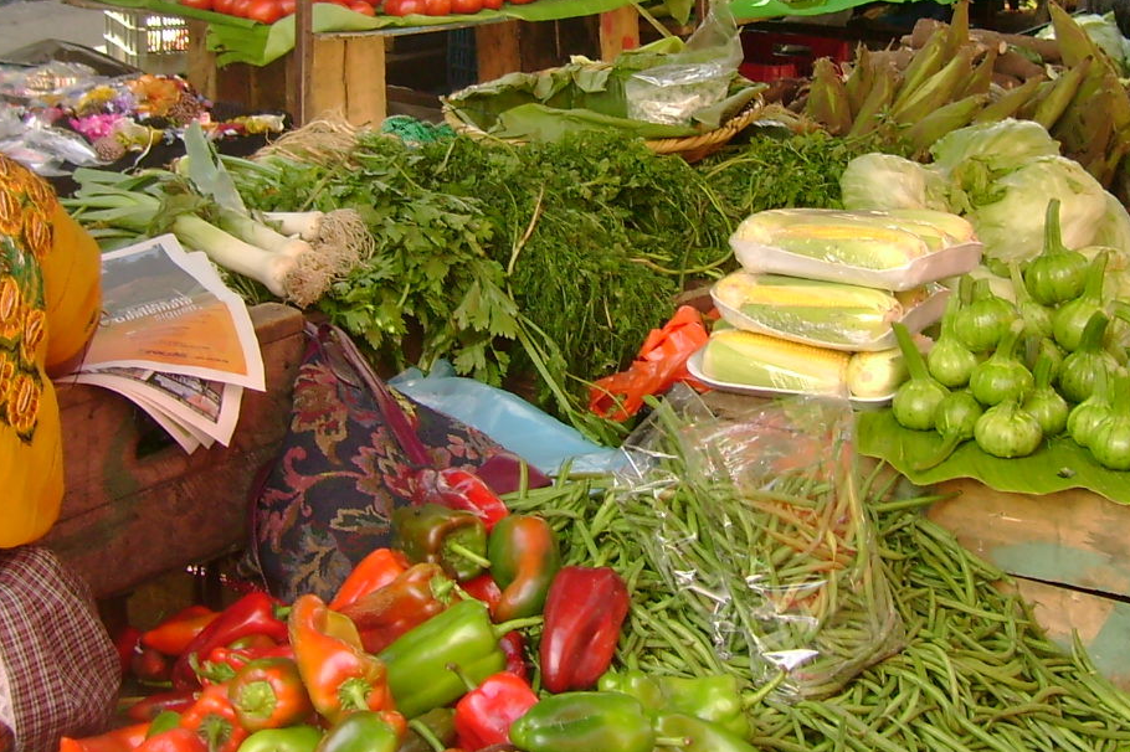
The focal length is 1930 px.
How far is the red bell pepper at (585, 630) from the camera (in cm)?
279.5
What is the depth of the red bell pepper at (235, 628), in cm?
294.7
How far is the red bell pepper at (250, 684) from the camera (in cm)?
255.5
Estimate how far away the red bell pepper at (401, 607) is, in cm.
290.4
